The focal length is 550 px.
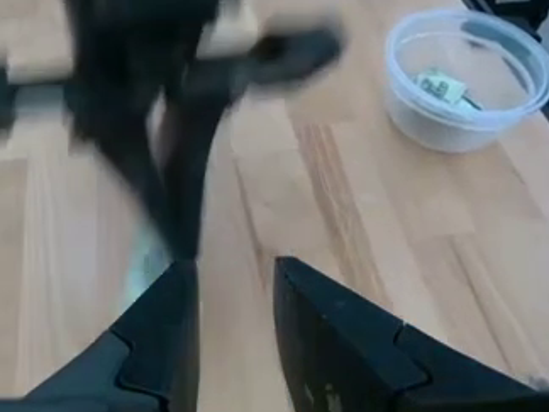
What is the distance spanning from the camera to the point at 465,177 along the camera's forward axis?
388mm

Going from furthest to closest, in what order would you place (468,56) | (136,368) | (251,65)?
(468,56) → (251,65) → (136,368)

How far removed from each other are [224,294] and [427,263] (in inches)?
4.83

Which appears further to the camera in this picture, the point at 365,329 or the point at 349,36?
the point at 349,36

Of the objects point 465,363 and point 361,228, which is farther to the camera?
point 361,228

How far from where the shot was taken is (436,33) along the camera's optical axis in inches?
16.51

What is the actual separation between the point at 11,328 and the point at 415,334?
271mm

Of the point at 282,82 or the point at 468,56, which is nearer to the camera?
the point at 282,82

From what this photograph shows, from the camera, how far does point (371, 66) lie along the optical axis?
1.452 feet

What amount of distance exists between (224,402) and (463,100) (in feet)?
0.902

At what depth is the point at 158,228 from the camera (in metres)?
0.241

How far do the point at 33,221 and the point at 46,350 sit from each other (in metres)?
0.086

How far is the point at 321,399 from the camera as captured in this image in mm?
84

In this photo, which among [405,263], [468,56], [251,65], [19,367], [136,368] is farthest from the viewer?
[468,56]

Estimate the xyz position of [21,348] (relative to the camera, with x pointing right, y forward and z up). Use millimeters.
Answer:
(-137, 282, -78)

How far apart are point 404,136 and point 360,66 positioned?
0.244 ft

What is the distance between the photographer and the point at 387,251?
0.347 metres

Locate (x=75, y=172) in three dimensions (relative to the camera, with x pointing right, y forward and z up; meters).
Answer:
(-0.134, 0.352, 0.022)

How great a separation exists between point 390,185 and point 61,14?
306mm

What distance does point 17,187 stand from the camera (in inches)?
13.36

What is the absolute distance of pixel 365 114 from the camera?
0.412 metres

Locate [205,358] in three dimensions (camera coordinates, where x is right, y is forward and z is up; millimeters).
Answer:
(-37, 294, -81)

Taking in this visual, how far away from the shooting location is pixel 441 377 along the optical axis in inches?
2.59
